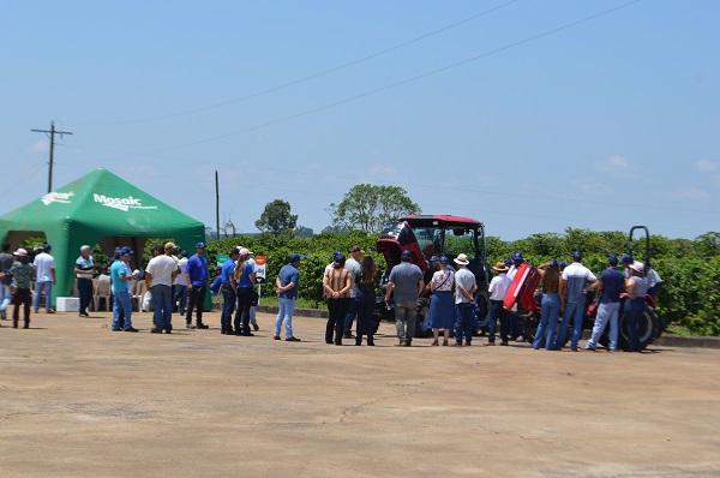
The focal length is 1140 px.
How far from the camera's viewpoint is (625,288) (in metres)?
20.8

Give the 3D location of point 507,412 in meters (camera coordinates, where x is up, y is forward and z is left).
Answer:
(-1.79, 11.80, -1.52)

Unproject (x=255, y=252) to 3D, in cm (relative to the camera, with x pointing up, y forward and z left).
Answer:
(-53, 4428, 407)

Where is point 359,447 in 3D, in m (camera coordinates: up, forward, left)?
(-1.70, 9.36, 0.00)

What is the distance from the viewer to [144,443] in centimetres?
927

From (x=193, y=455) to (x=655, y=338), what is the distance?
1434 cm

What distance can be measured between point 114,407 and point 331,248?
47.3 m

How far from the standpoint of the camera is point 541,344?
70.1 feet

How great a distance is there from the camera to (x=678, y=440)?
10.2 m

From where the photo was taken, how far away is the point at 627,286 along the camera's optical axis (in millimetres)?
20438

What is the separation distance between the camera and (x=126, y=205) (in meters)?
33.1

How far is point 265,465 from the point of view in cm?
841

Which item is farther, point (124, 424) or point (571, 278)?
point (571, 278)

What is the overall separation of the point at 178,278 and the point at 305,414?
15656 millimetres

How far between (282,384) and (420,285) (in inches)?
282

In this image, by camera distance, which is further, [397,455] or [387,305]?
[387,305]

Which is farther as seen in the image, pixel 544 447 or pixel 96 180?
pixel 96 180

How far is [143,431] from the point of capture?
991 centimetres

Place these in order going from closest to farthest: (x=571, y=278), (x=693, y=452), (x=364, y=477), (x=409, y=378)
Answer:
(x=364, y=477)
(x=693, y=452)
(x=409, y=378)
(x=571, y=278)

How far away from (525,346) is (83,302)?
11.8 meters

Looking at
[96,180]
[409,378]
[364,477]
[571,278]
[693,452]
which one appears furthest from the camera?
[96,180]

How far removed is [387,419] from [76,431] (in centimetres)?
298

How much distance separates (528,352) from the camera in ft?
66.0
